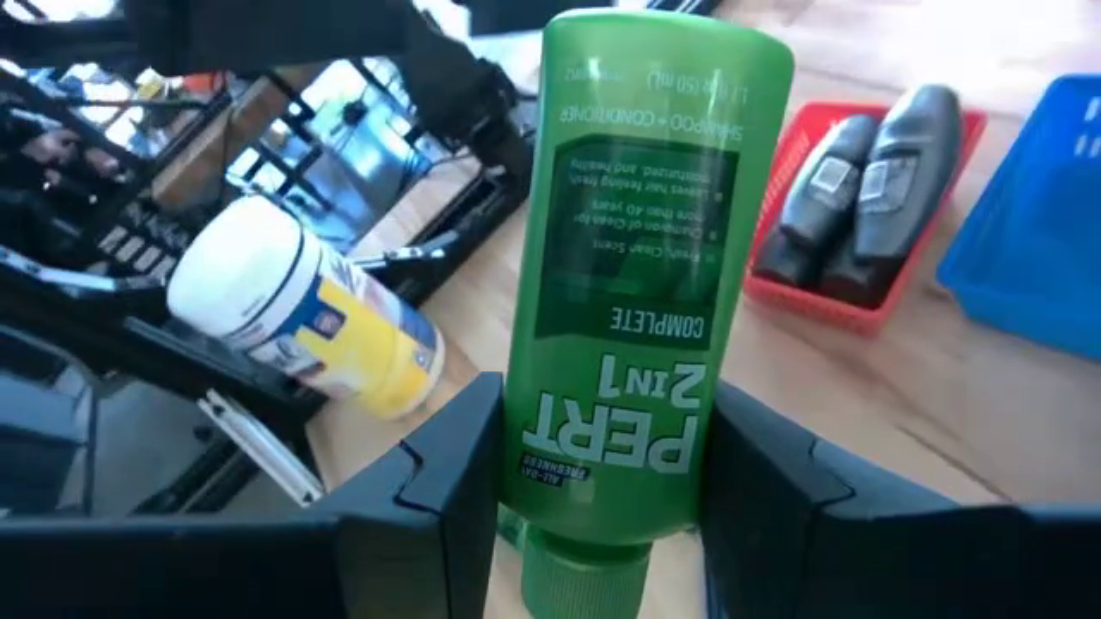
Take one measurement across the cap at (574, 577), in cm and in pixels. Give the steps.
Physical span ≈ 2.0 cm
Edges: (522, 569), (642, 589)
Span in pixels = sqrt((642 - 522)^2 + (589 - 569)^2) = 122 px
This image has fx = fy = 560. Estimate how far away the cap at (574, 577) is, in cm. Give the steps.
Depth = focal length * physical span / span in pixels = 560 * 2.0 / 122 = 9.2 cm
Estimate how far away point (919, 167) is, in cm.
31.5
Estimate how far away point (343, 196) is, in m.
2.703
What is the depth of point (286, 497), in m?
0.561
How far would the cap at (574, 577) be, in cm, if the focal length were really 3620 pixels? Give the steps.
Depth = focal length * physical span / span in pixels = 3620 * 2.0 / 122 = 59.3 cm
